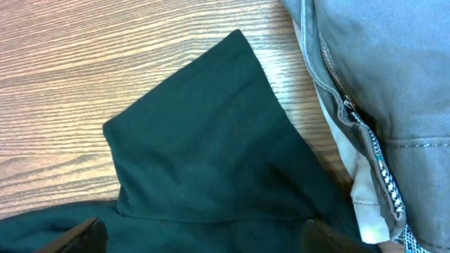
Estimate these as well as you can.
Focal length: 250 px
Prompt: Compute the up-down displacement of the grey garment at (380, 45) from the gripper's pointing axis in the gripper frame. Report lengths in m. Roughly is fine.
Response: 0.06 metres up

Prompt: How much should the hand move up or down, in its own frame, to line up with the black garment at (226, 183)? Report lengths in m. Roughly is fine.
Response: 0.06 metres down

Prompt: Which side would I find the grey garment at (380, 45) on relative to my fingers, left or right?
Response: right

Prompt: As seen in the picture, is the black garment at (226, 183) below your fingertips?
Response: no

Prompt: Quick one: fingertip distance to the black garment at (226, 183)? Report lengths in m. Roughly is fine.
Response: about 0.13 metres

